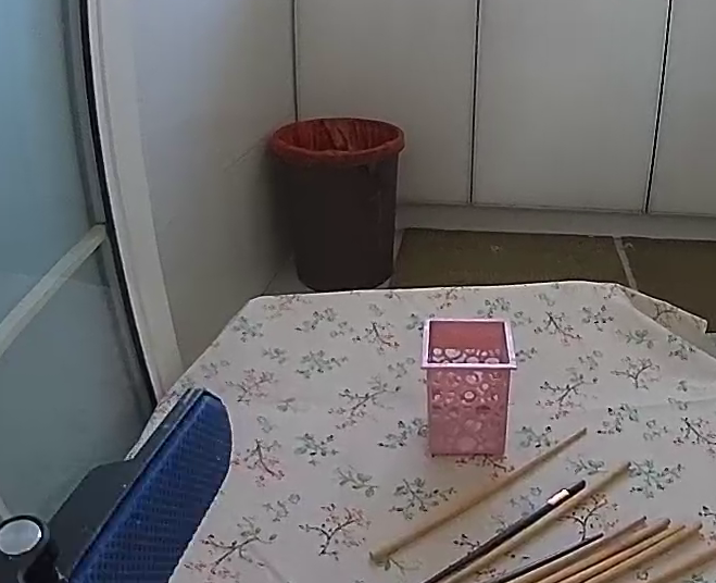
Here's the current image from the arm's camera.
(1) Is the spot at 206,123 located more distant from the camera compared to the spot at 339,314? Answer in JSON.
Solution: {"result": true}
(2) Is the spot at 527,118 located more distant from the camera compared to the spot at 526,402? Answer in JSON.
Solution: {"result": true}
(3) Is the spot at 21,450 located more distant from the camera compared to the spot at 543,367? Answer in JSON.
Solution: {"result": false}
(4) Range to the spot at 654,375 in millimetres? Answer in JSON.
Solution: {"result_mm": 645}
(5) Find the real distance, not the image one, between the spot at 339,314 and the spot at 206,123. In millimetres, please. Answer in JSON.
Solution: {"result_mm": 437}
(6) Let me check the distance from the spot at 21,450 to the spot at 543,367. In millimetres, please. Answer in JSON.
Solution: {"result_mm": 507}
